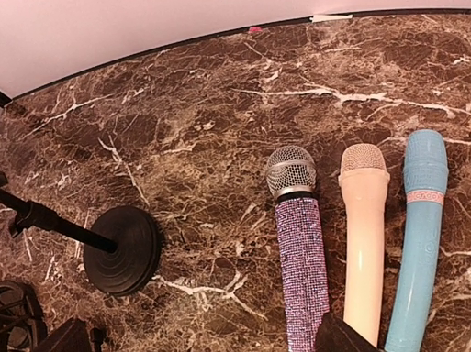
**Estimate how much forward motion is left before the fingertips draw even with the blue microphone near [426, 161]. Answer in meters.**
0.152 m.

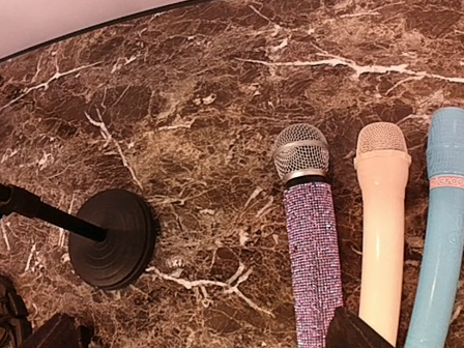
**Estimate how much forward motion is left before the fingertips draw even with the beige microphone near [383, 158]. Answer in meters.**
0.164 m.

